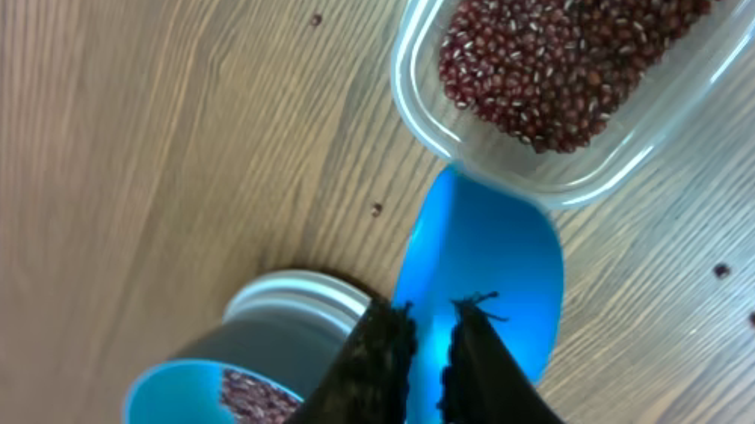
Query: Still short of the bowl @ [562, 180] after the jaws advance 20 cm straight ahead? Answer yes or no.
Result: No.
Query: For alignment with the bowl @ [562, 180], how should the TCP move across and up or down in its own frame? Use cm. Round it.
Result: Right: 6 cm; down: 3 cm.
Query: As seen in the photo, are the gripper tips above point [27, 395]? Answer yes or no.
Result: Yes.
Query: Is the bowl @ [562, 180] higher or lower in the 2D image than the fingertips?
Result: Higher.
